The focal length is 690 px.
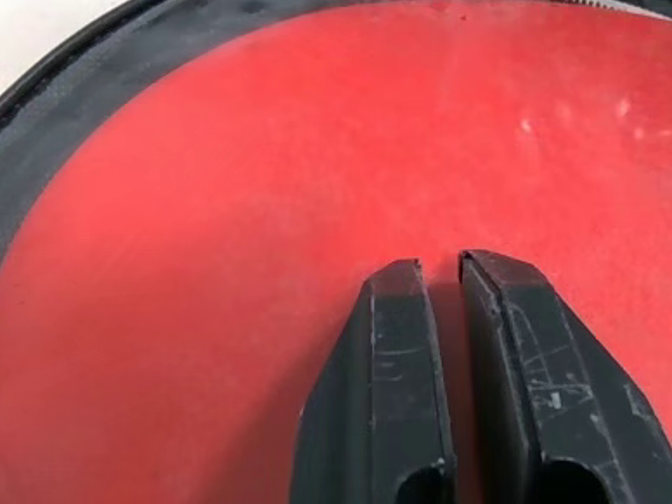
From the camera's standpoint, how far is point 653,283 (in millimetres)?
105

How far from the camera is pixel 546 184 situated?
11.7 cm

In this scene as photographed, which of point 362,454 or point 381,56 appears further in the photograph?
point 381,56

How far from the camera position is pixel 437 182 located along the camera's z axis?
0.120 m

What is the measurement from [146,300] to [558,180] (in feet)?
0.237

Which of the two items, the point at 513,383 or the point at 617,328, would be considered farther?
the point at 617,328

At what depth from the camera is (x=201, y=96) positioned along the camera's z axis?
13.5 centimetres

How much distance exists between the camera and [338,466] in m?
0.063

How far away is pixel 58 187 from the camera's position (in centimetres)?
12.6

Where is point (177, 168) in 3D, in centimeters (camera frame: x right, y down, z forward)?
(-2.9, -1.5, 12.6)

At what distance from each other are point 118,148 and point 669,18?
11.3cm

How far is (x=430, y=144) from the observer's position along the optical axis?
12.5cm

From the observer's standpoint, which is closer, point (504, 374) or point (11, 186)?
point (504, 374)

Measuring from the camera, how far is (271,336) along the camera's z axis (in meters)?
0.105

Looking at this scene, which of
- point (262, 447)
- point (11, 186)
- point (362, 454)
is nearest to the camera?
point (362, 454)

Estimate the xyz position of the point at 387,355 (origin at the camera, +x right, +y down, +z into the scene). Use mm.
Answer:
(5, 11, 72)

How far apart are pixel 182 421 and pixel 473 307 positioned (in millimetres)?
44

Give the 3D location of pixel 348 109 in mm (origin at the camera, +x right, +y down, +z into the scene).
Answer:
(3, -28, 131)

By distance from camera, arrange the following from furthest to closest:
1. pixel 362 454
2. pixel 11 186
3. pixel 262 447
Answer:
1. pixel 11 186
2. pixel 262 447
3. pixel 362 454

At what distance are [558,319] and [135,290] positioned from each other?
67mm

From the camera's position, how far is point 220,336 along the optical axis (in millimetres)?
106

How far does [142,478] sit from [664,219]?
0.090 metres

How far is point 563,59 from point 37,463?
115 millimetres
